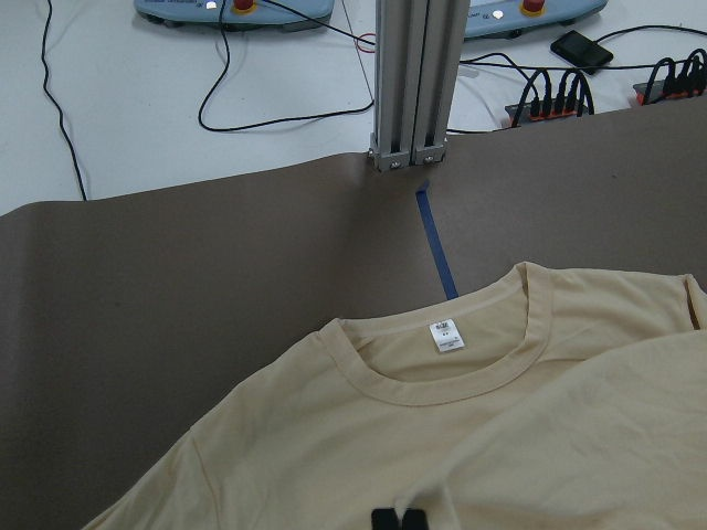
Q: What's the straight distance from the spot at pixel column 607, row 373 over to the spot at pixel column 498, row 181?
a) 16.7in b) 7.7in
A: b
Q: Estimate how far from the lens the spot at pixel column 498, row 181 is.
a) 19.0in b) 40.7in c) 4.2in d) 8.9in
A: a
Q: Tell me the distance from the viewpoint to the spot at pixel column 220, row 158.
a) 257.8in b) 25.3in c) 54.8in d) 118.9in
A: b
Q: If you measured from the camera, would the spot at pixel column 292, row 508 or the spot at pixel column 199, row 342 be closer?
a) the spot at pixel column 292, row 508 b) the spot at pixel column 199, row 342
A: a
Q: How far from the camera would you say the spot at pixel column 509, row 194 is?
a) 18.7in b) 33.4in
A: a
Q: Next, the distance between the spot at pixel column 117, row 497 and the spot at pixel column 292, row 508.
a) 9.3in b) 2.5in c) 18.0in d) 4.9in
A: d
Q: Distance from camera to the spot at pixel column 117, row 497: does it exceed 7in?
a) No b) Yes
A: b
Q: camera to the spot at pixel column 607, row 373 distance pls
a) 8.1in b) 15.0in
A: b
